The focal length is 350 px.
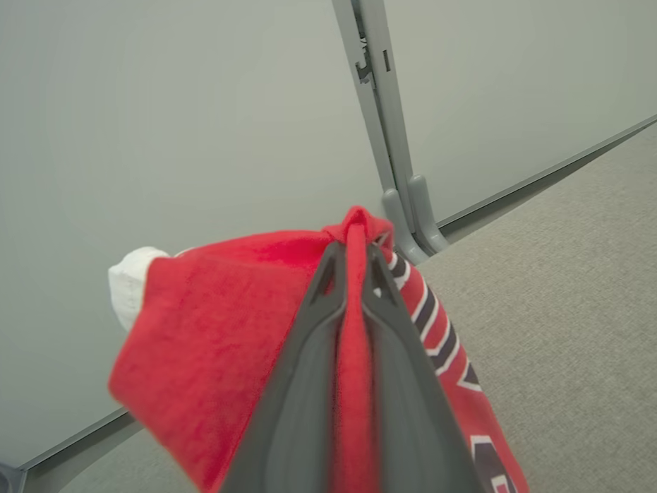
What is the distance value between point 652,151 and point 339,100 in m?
0.459

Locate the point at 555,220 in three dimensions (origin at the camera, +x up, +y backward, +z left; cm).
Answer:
(3.0, -38.3, -26.4)

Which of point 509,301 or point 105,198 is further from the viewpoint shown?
point 105,198

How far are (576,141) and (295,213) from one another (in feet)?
2.597

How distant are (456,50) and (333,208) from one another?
37.5 centimetres

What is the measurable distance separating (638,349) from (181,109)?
59.1cm

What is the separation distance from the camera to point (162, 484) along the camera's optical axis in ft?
0.991

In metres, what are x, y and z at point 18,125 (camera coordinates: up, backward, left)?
(0.157, -0.436, 0.401)

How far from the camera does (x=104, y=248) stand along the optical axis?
565 millimetres

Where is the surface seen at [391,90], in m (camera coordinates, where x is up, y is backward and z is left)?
(0.286, -0.609, -0.115)

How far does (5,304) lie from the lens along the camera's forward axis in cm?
54.9

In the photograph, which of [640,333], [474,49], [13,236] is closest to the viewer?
[640,333]

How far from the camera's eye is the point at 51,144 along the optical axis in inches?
18.17

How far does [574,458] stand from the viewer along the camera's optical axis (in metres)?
0.220

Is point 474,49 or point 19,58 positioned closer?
point 19,58

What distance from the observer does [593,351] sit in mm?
263

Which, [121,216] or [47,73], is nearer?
[47,73]

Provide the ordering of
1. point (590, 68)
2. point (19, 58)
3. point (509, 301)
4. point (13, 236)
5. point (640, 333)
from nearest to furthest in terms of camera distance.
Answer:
point (640, 333)
point (509, 301)
point (19, 58)
point (13, 236)
point (590, 68)

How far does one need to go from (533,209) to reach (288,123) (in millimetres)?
393

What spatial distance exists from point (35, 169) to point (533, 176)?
3.416ft

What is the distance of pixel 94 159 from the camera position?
1.610ft

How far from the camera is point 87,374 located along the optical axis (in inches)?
26.77

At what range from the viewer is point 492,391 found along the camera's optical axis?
26.8 centimetres
